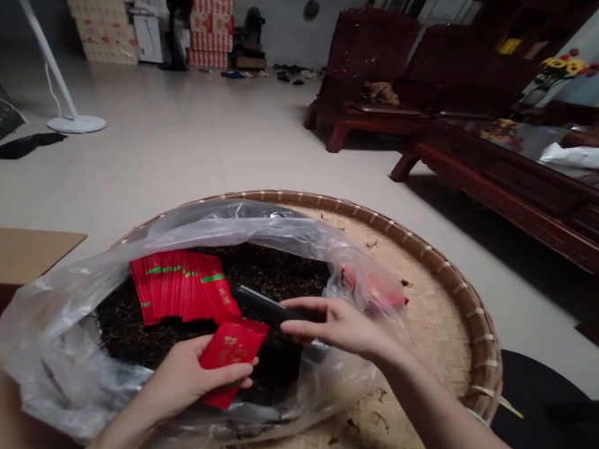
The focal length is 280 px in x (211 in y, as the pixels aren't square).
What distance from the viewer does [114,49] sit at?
307.8cm

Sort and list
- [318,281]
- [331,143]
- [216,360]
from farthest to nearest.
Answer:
[331,143] → [318,281] → [216,360]

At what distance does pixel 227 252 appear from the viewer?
495 millimetres

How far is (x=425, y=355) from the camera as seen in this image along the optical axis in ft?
1.69

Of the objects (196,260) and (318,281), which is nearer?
(196,260)

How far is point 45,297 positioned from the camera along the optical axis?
0.34 metres

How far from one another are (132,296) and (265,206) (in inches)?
11.57

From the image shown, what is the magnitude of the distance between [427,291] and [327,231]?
315 mm

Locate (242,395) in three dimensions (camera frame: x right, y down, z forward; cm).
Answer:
(-7.5, 28.8, 37.5)

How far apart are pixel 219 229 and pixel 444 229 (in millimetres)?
1633

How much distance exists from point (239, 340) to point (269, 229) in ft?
0.66

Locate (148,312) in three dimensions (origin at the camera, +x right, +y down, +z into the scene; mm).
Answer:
(-204, 157, 368)

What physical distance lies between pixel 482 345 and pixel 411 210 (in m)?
1.44

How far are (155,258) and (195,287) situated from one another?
85 mm

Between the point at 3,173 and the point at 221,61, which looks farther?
the point at 221,61

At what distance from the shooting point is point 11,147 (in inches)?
52.24

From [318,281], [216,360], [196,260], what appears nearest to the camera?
[216,360]

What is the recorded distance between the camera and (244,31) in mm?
4046

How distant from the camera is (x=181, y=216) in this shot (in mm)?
468

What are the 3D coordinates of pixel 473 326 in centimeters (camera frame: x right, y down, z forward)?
(29.2, 22.8, 53.1)

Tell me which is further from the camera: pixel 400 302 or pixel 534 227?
pixel 534 227

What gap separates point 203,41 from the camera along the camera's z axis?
3.61 metres

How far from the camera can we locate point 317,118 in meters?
2.23
